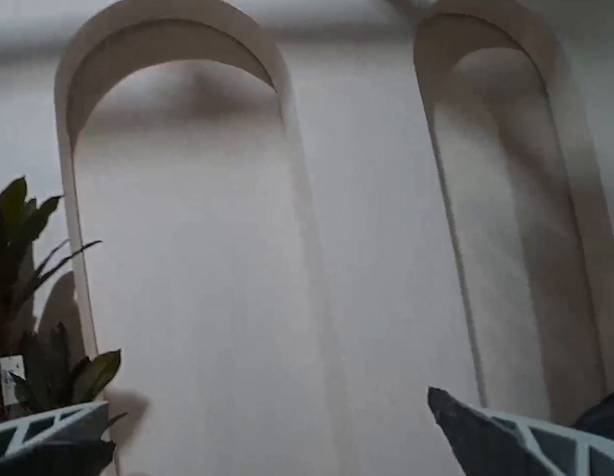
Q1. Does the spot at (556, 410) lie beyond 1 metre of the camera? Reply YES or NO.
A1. YES

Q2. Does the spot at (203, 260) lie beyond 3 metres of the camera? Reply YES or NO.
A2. NO

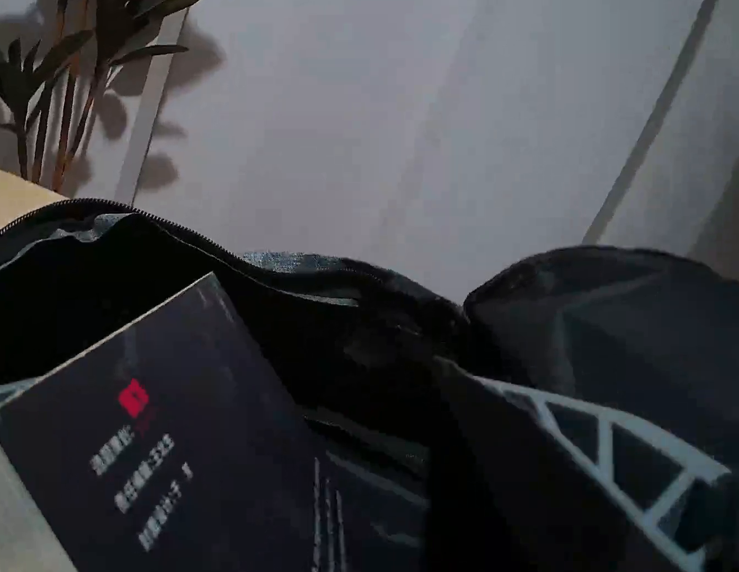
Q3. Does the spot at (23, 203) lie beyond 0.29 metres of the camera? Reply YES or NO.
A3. YES

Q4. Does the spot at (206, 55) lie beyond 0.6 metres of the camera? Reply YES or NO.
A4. YES

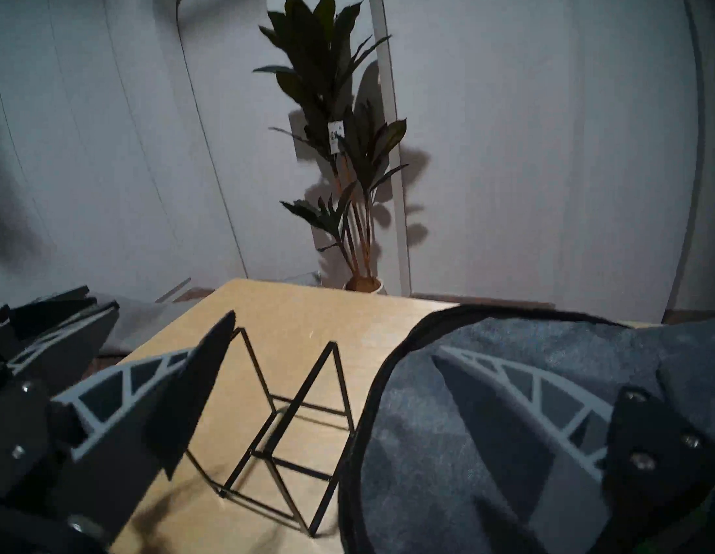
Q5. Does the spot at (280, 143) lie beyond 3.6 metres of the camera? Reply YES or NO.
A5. NO

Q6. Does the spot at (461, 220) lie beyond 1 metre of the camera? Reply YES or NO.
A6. YES

